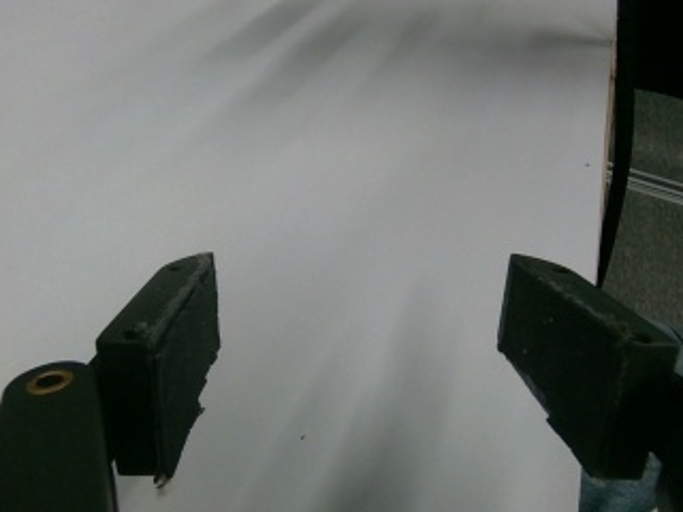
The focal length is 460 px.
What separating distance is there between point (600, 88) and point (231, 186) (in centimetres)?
21.9

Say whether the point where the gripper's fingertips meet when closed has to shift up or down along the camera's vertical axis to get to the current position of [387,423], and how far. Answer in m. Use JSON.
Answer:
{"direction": "down", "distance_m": 0.043}

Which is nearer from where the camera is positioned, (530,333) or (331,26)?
(530,333)

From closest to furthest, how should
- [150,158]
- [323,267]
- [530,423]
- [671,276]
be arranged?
1. [530,423]
2. [323,267]
3. [150,158]
4. [671,276]

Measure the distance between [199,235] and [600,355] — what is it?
5.81 inches

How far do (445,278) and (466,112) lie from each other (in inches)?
4.47

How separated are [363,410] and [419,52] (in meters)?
0.227

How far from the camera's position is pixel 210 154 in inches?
8.36

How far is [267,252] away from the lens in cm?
17.9

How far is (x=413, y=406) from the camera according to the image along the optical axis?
14.5 cm

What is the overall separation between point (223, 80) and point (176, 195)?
3.63 inches

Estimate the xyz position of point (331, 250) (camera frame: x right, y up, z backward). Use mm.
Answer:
(-4, 2, -181)

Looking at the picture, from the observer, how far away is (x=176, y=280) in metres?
0.085

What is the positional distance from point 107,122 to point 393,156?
0.141m

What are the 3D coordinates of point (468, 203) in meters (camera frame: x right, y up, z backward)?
(0.055, 0.023, -0.203)

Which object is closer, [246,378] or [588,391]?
[588,391]

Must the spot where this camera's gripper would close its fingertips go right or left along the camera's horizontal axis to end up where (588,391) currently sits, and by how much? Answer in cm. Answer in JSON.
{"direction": "right", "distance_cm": 3.4}

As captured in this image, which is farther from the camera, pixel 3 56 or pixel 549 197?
pixel 3 56

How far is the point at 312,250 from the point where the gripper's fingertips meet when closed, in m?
0.069

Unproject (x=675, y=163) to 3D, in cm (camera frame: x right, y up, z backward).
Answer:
(91.1, 25.4, -129.9)

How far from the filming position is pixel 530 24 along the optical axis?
12.59 inches

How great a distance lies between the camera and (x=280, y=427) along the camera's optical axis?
0.450ft

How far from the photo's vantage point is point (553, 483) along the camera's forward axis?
0.134 meters

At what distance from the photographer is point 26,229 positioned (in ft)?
0.581

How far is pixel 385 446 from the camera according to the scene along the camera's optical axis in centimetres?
13.6

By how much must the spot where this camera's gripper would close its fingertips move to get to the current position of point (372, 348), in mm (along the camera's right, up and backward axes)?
(6, -24, -42)

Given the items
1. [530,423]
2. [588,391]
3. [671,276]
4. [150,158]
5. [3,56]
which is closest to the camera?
[588,391]
